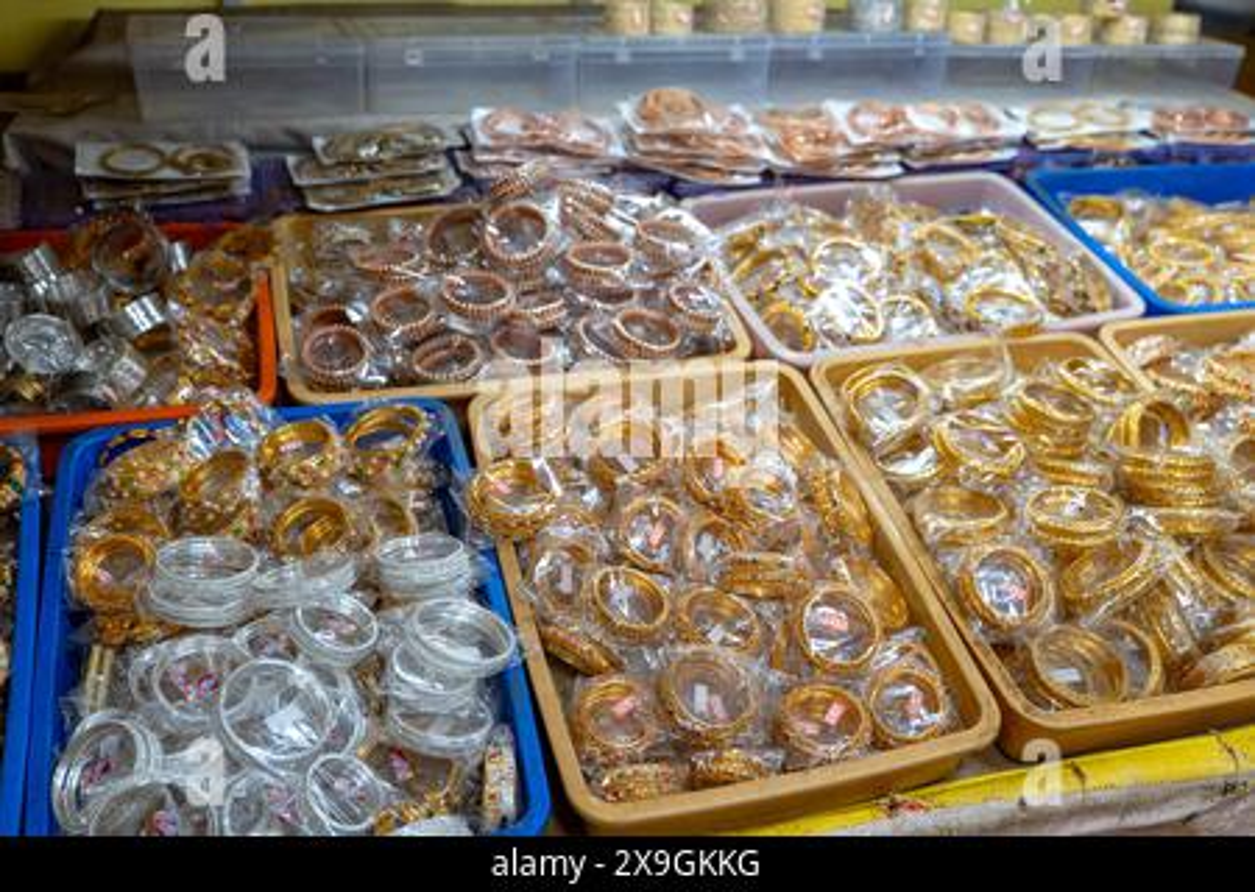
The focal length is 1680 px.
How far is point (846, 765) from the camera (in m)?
1.006
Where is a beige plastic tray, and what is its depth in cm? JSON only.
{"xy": [799, 781], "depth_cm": 99.3}
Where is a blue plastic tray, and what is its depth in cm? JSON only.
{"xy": [71, 656], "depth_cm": 103.7}
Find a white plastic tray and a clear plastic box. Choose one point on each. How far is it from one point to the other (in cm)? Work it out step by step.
White plastic tray: pixel (935, 196), depth ≈ 160.3 cm
Clear plastic box: pixel (249, 71), depth ≈ 153.2 cm
Gap in the image plane ≈ 64.6 cm
Depth gap = 160.3 − 153.2 = 7.1 cm
Total distance = √(gap in the image plane² + depth gap²) = √(64.6² + 7.1²) = 65.0 cm
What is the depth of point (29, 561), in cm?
106.8
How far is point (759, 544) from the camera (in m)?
1.140
